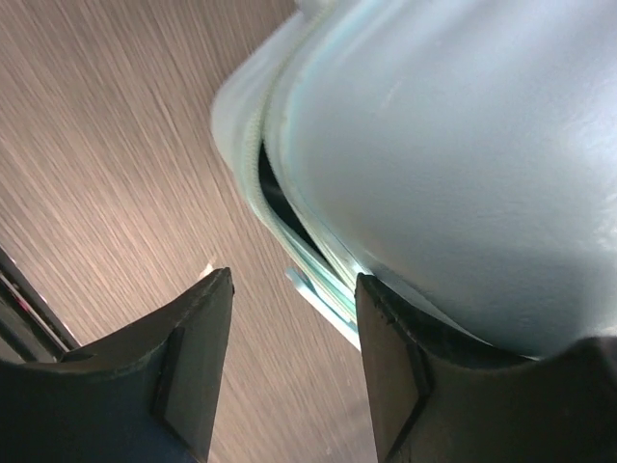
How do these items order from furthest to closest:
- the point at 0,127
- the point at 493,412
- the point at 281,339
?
the point at 281,339 → the point at 0,127 → the point at 493,412

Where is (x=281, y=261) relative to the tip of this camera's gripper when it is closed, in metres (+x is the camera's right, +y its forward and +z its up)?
(-0.014, 0.165, -0.004)

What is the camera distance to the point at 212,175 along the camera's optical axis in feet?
0.875

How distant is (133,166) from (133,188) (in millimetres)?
14

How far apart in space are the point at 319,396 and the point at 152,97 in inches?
11.83

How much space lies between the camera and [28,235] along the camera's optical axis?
0.241 meters

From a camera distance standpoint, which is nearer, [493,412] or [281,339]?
[493,412]

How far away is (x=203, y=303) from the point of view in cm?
11.0

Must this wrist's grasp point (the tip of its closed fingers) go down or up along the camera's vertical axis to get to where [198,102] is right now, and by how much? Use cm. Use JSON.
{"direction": "up", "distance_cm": 9.5}

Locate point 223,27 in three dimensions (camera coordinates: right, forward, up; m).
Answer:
(-0.048, 0.233, 0.115)

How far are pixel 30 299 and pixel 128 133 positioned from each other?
4.91 inches

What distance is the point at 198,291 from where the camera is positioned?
12.1 centimetres

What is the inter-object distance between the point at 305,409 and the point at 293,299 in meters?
0.131

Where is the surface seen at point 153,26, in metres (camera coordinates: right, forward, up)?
(-0.083, 0.220, 0.110)

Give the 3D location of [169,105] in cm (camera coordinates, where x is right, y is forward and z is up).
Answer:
(-8.1, 24.0, 7.3)

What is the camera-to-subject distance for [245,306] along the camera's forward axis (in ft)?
1.050

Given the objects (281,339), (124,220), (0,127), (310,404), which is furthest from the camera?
(310,404)

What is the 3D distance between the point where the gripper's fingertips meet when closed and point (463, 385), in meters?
0.099

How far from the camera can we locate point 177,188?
0.860 ft

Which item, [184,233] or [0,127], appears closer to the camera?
[0,127]

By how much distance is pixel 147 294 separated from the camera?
0.285 metres

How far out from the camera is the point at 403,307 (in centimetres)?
10.9

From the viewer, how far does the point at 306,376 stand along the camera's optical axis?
37.8 centimetres

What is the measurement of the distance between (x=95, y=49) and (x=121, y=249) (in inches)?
4.66

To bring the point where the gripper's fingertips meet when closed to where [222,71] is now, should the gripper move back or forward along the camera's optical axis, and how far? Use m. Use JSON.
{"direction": "forward", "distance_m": 0.094}

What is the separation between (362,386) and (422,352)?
1.184 ft

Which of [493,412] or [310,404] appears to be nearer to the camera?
[493,412]
